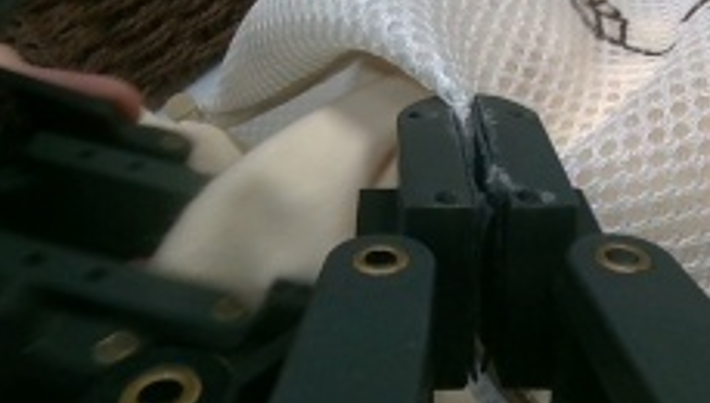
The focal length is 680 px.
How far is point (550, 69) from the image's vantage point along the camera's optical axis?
0.521 ft

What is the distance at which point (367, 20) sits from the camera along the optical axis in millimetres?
145

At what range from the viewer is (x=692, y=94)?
0.120 m

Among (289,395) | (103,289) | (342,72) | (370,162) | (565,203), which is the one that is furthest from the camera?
(342,72)

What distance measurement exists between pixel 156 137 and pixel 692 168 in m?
0.114

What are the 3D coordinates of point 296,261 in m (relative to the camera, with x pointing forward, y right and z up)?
(0.106, -0.009, -0.009)

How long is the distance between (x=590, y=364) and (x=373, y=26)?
9.6cm

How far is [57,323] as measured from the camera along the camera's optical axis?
0.109m

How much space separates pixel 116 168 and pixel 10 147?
0.069 feet

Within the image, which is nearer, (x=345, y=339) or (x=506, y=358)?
(x=345, y=339)

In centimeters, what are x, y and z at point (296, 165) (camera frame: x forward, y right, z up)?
(12.1, -1.0, 0.7)

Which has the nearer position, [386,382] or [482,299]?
[386,382]

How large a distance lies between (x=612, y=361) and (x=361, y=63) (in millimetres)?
106

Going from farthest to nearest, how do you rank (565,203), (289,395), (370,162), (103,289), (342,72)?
(342,72)
(370,162)
(103,289)
(565,203)
(289,395)

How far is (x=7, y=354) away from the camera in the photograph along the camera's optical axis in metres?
0.109

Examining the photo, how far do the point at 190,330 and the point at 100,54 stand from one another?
0.697 ft

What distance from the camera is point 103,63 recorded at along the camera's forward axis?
0.273 meters

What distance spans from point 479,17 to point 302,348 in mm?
115

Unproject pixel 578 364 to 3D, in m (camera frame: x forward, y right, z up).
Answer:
(0.075, 0.025, -0.018)

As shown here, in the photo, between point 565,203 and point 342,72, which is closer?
point 565,203

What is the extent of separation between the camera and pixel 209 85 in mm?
301

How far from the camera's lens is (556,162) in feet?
0.296

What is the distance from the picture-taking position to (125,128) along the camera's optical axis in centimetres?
15.8
